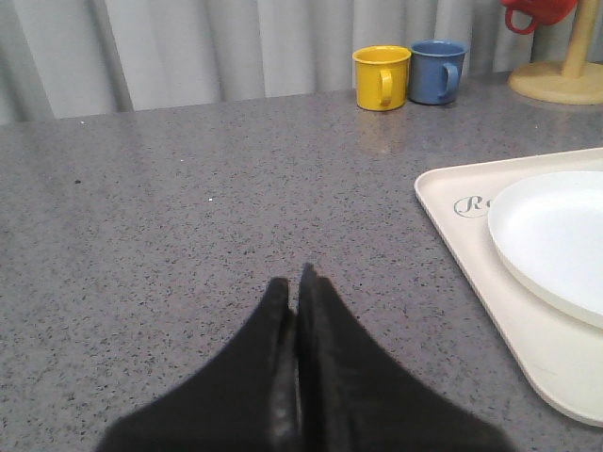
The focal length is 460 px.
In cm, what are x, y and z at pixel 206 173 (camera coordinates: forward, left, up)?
(51.8, 10.7, 3.5)

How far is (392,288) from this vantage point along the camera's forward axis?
342mm

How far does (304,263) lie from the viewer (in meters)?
0.374

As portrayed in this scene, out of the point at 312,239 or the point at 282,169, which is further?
the point at 282,169

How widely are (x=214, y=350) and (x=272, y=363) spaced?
0.246 meters

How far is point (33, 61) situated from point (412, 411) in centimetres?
75.9

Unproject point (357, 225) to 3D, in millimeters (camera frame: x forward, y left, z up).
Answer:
(412, -49, -18)

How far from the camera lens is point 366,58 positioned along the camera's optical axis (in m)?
0.640

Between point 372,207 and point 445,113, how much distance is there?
247mm

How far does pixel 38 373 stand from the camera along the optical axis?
0.302 metres

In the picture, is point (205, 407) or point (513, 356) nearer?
point (205, 407)

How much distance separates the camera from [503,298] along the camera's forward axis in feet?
1.065

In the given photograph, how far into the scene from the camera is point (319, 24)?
676 millimetres

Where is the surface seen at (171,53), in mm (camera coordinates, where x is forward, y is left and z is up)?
(662, 187, 216)

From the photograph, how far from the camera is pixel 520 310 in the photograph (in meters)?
0.315

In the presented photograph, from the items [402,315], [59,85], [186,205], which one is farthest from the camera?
[59,85]

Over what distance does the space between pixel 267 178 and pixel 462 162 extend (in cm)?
20.9

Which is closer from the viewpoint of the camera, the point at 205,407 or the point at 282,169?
the point at 205,407

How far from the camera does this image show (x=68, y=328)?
0.334 meters

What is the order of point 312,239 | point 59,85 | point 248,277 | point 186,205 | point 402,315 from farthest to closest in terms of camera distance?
point 59,85
point 186,205
point 312,239
point 248,277
point 402,315

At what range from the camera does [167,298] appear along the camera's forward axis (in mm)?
351

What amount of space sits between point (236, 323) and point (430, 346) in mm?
131
